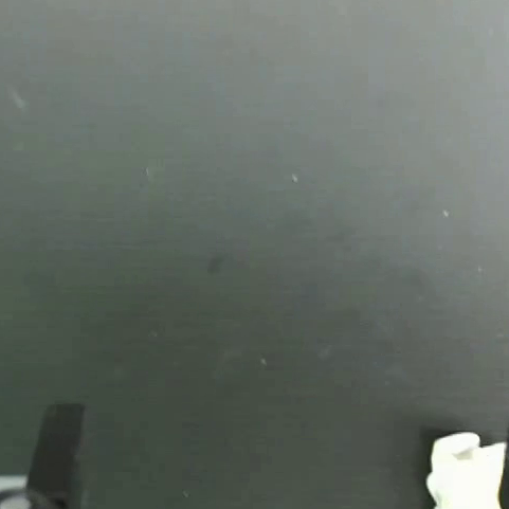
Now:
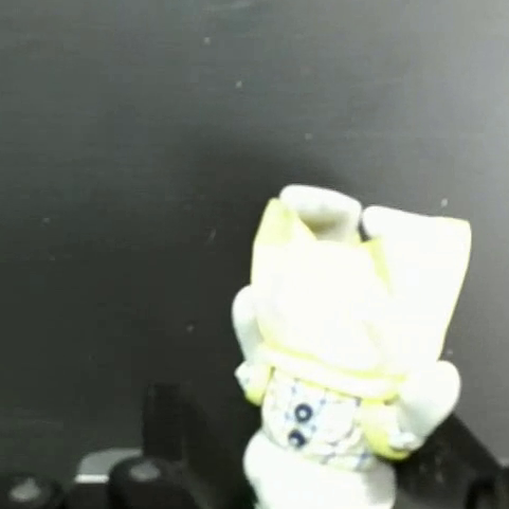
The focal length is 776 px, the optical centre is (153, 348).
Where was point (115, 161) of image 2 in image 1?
[363, 427]
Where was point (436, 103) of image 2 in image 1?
[508, 391]
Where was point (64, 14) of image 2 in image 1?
[335, 375]
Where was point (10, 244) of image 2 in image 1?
[318, 463]
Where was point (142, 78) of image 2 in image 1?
[371, 395]
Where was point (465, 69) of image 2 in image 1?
out of view
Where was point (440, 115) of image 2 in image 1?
out of view
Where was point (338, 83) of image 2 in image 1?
[460, 388]
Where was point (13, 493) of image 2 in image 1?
on the gripper
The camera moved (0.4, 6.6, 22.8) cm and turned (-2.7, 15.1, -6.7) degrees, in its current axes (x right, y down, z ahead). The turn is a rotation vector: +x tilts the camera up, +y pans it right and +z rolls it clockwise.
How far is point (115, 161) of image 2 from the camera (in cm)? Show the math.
Match in image 1: (363, 427)
Lens distortion: small
Corrected for the turn = (363, 427) rotated by (2.7, -15.1, 6.7) degrees = (146, 399)
Disparity in y = 399 - 161 = 238 px
Pixels from centre = 399 - 348 = 51 px
Depth = (focal length * move down - pixels from centre * move ahead) / disparity = (776 * 6.6 - 51 * 22.8) / 238 = (5121.6 - 1162.8) / 238 = 3958.8 / 238 = 16.6 cm
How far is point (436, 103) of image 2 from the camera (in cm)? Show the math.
Match in image 1: (508, 391)
Lens distortion: small
Corrected for the turn = (508, 391) rotated by (2.7, -15.1, 6.7) degrees = (278, 379)
Disparity in y = 379 - 103 = 276 px
Pixels from centre = 379 - 348 = 31 px
Depth = (focal length * move down - pixels from centre * move ahead) / disparity = (776 * 6.6 - 31 * 22.8) / 276 = (5121.6 - 706.8) / 276 = 4414.8 / 276 = 16.0 cm
